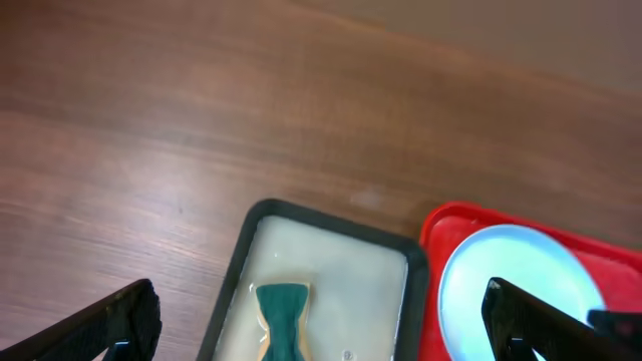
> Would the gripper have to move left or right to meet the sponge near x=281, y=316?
left
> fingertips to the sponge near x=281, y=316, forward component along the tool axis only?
143mm
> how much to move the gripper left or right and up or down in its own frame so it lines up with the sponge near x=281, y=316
left: 36mm and down: 171mm
